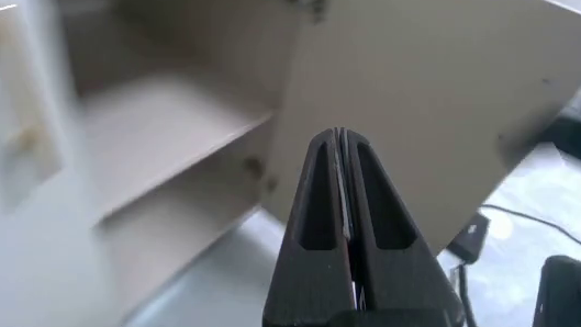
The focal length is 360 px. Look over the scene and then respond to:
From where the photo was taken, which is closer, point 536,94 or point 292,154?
point 536,94

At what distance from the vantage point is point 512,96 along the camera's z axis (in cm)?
47.1

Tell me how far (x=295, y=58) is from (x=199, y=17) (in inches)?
10.68

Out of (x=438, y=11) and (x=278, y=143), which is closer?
(x=438, y=11)

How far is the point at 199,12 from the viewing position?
0.778 metres

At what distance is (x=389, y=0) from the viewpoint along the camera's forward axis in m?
0.514

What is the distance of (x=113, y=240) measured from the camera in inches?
30.74

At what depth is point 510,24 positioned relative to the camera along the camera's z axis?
1.423 feet

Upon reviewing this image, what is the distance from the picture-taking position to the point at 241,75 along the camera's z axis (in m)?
0.771

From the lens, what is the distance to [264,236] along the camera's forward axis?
1036mm

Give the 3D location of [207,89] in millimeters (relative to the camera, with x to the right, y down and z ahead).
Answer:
(-176, -157, 771)

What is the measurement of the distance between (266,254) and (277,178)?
0.838 ft

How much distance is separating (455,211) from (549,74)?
274 millimetres

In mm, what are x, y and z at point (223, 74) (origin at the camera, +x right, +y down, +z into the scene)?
(-148, -199, 807)

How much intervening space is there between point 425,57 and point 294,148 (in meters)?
0.343

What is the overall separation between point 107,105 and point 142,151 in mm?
144

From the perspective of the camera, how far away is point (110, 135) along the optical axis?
60.2 centimetres

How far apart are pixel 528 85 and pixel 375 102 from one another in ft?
0.769

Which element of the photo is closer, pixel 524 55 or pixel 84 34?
pixel 524 55

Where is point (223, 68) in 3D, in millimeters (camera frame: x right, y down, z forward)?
(-147, -210, 799)

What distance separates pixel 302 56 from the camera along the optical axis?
2.126ft
